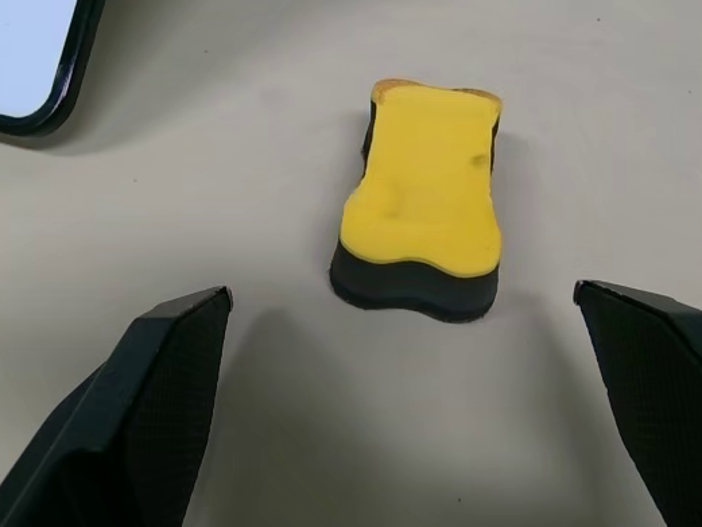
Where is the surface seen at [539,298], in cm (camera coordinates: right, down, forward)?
(4.4, 0.8, 12.4)

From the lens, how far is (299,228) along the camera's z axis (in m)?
0.13

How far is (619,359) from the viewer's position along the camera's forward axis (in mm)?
89

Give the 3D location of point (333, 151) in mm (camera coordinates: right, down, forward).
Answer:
(-5, -32, 149)

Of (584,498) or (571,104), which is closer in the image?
(584,498)

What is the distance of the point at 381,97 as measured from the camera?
5.23 inches

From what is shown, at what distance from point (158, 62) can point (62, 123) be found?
1.55 inches

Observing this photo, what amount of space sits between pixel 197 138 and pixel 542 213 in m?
0.10

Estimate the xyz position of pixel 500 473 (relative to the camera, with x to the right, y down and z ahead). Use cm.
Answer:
(2.8, 4.0, 10.1)

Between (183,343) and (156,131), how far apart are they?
0.307 feet

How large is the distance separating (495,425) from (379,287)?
37 mm

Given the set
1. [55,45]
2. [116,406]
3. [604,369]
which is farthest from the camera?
[55,45]

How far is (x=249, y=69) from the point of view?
165mm

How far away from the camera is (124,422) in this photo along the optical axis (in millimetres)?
61

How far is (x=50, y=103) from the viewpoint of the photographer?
136 mm

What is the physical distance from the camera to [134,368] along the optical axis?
2.64 inches

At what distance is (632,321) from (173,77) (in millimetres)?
142

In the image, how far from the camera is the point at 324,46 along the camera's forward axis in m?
0.17

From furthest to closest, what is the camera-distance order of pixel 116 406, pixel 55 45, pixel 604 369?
pixel 55 45, pixel 604 369, pixel 116 406

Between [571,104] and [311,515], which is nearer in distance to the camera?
[311,515]

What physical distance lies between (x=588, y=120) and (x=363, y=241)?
94mm

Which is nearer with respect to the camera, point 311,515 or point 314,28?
point 311,515

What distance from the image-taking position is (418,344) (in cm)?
11.7
